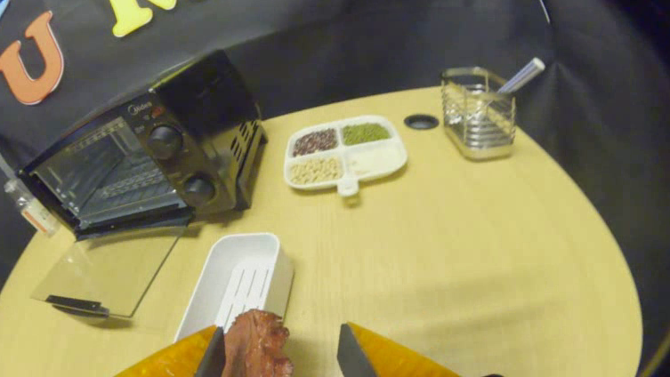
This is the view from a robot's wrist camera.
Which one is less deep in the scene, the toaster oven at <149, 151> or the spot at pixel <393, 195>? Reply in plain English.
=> Weighing the toaster oven at <149, 151> against the spot at pixel <393, 195> for camera distance, the nearer is the toaster oven at <149, 151>.
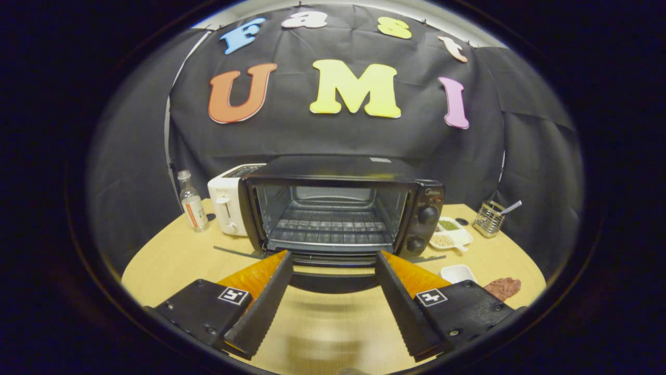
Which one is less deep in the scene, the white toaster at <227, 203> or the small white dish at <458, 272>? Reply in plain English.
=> Weighing the white toaster at <227, 203> against the small white dish at <458, 272> for camera distance, the nearer is the small white dish.
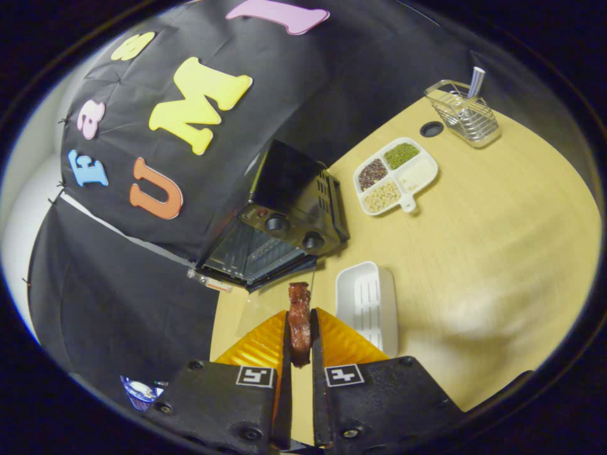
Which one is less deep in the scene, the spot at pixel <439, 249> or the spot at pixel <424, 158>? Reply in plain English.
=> Weighing the spot at pixel <439, 249> against the spot at pixel <424, 158> for camera distance, the nearer is the spot at pixel <439, 249>.
